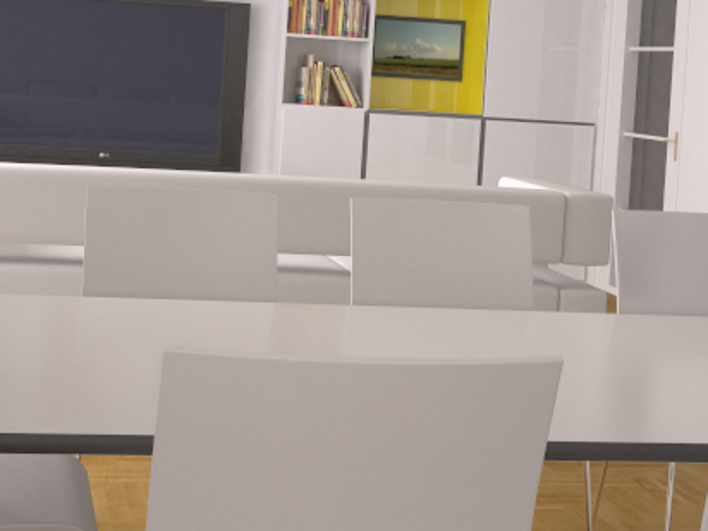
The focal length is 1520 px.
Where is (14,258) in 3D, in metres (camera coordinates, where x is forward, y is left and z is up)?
(5.28, 1.18, 0.02)

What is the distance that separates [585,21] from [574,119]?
617mm

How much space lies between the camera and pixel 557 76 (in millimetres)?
9491

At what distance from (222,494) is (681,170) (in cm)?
693

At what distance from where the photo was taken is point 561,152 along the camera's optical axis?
956cm

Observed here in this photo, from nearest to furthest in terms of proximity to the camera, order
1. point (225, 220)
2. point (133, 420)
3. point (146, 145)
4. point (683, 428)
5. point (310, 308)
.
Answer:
point (133, 420) → point (683, 428) → point (310, 308) → point (225, 220) → point (146, 145)

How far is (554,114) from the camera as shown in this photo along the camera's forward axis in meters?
9.52

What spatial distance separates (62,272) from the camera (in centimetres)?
520

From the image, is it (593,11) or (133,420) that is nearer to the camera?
(133,420)

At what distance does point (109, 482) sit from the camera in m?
4.54

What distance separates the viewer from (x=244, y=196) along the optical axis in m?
3.80

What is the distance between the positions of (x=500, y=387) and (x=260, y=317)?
1.45 m

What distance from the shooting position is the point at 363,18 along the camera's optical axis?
9.21 metres

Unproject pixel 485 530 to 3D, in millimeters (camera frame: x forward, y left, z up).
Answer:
(1898, -158, -317)

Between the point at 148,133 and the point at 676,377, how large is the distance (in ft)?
21.9

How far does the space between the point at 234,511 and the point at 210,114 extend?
758 centimetres

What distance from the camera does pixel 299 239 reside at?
17.6ft

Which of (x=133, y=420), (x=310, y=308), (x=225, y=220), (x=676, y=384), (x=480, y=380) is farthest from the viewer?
(x=225, y=220)

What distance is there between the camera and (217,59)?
922 centimetres

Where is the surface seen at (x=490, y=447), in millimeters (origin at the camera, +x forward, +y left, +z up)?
(1845, -161, -213)

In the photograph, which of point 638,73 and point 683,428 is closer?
point 683,428

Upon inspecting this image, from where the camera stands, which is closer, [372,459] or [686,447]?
[372,459]

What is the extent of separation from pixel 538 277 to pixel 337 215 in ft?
3.14
